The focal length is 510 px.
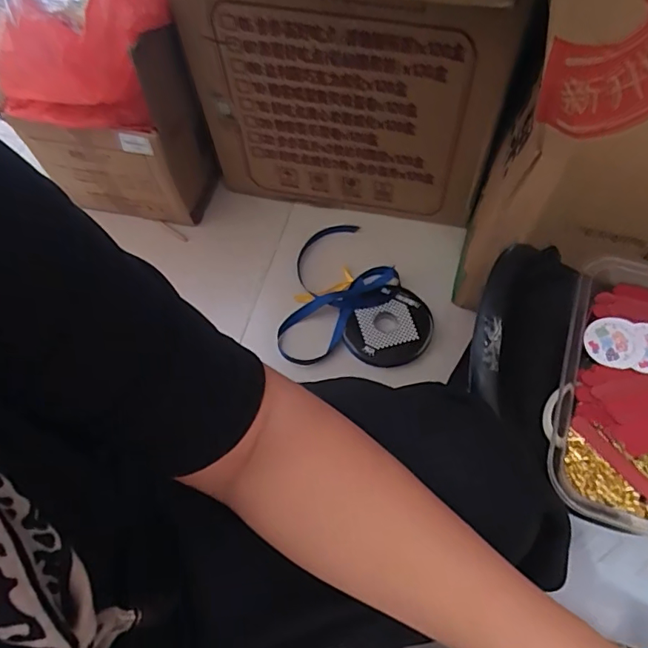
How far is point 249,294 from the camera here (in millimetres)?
901

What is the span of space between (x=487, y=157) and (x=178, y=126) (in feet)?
1.603

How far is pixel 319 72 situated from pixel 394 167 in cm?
19.8

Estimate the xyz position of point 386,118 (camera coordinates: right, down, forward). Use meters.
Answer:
(0.095, -0.306, 0.764)

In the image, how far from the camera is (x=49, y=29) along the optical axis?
2.417 feet

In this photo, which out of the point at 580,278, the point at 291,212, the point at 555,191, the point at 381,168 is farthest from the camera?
the point at 291,212

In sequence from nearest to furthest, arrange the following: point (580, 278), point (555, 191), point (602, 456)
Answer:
point (602, 456), point (580, 278), point (555, 191)

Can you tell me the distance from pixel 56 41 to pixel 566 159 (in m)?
0.704

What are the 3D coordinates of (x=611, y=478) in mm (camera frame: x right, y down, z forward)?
(255, 137, 436)

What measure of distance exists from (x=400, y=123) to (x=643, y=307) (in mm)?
439

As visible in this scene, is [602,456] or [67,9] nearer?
[602,456]

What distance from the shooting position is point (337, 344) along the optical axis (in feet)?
2.752

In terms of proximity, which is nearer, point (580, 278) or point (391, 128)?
point (580, 278)

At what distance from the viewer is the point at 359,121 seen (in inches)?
30.81

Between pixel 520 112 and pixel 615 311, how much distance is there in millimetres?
342

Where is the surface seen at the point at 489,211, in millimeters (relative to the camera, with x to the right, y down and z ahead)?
(252, -170, 766)

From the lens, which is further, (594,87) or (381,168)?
(381,168)

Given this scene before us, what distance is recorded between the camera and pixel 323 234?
947 millimetres

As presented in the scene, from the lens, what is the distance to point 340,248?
3.065ft

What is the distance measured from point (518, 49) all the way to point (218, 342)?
1.834ft

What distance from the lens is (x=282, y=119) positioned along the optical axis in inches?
32.50

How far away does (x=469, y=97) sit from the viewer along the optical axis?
708 millimetres

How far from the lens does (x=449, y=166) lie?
834 mm
